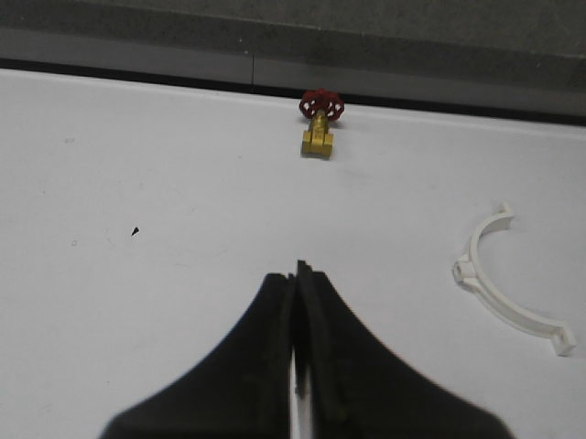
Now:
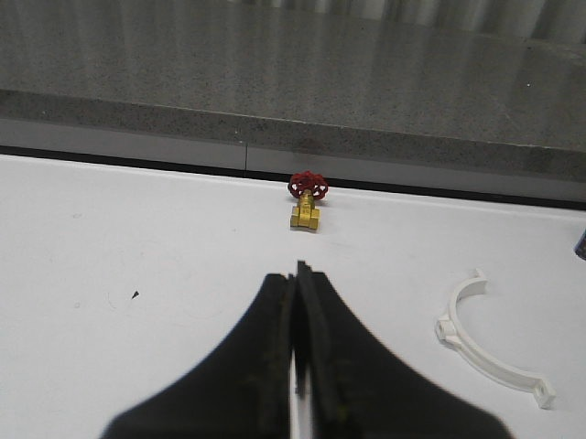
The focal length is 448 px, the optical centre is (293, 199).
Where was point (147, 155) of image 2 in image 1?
[143, 67]
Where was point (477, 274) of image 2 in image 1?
[503, 209]
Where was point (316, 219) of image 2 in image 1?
[329, 145]
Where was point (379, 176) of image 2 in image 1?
[402, 92]
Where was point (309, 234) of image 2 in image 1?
[321, 162]
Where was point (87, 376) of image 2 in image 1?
[90, 319]
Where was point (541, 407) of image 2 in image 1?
[558, 354]
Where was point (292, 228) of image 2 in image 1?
[303, 154]
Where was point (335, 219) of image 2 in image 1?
[351, 143]
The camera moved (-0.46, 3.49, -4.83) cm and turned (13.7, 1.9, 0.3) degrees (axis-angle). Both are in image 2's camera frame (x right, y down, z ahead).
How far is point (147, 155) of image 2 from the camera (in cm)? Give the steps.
In image 1: (143, 67)
Lens distortion: small
Without the rotation = (143, 67) rotated by (-13.7, -1.9, -0.3) degrees = (132, 178)
Shift in y = 178 - 155 = 23 px
Pixels from centre = 178 - 199 = -21 px
Depth = (focal length * move down - pixels from centre * move ahead) / shift = (448 * 3.49 - (-21) * (-4.83)) / 23 = (1563.52 - 101.43) / 23 = 1462.09 / 23 = 63.6 cm
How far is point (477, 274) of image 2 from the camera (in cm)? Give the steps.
In image 1: (503, 209)
Lens distortion: small
Without the rotation = (503, 209) rotated by (-13.7, -1.9, -0.3) degrees = (492, 317)
Shift in y = 317 - 274 = 43 px
Pixels from centre = 317 - 199 = 118 px
Depth = (focal length * move down - pixels from centre * move ahead) / shift = (448 * 3.49 - 118 * (-4.83)) / 43 = (1563.52 - (-569.94)) / 43 = 2133.46 / 43 = 49.6 cm
